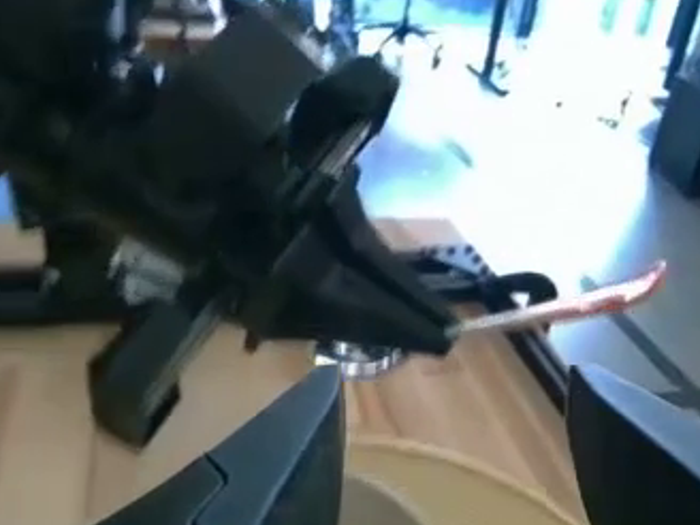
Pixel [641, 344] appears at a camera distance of 226.8cm.
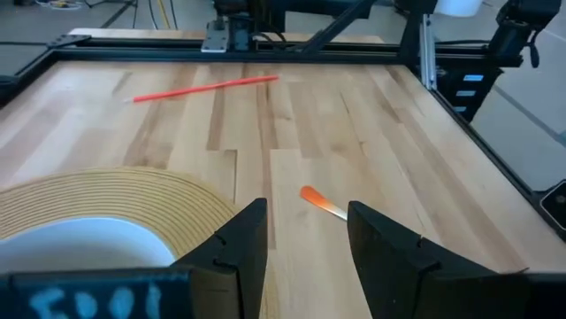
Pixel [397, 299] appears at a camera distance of 7.0cm.
